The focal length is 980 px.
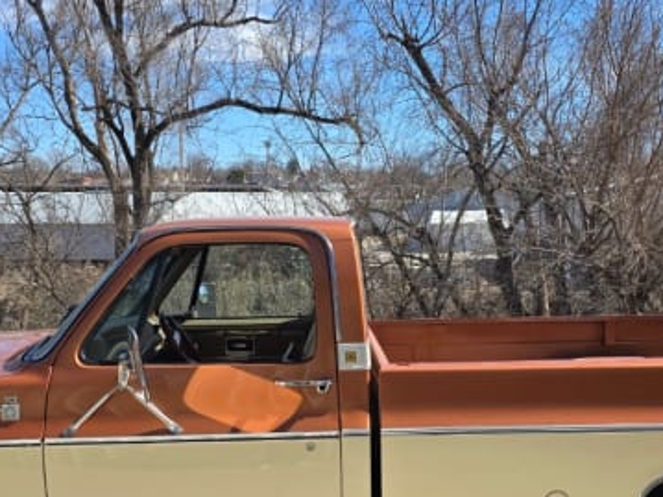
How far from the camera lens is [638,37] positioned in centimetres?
1051

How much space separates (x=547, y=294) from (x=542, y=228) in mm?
769

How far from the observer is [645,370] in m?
3.81

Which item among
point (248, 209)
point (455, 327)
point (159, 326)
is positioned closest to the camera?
point (159, 326)

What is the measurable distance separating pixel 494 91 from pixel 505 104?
0.70ft

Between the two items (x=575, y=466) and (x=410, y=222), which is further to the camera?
(x=410, y=222)

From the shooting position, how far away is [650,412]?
3796 millimetres

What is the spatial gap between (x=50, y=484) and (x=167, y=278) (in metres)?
1.02

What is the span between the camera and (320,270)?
12.9ft

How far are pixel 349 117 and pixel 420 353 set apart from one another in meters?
7.76

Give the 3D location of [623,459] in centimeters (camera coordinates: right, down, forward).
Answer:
(115, 83, 379)

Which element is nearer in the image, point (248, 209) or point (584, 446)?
point (584, 446)

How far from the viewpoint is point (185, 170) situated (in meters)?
15.0

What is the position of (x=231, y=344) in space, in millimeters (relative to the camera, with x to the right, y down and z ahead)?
(-502, 488, 4973)

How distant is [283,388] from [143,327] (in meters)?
0.72

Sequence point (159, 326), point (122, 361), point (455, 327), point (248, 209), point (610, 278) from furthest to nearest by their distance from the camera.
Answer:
point (248, 209), point (610, 278), point (455, 327), point (159, 326), point (122, 361)

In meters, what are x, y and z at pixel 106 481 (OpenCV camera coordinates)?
(-0.86, 0.89, 3.76)

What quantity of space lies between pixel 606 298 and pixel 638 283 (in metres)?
0.38

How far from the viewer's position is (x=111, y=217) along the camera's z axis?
15.4m

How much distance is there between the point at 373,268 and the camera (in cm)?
1239

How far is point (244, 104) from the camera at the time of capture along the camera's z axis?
14406 millimetres

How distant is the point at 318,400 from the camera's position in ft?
12.4

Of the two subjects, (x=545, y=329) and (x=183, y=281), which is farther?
(x=545, y=329)
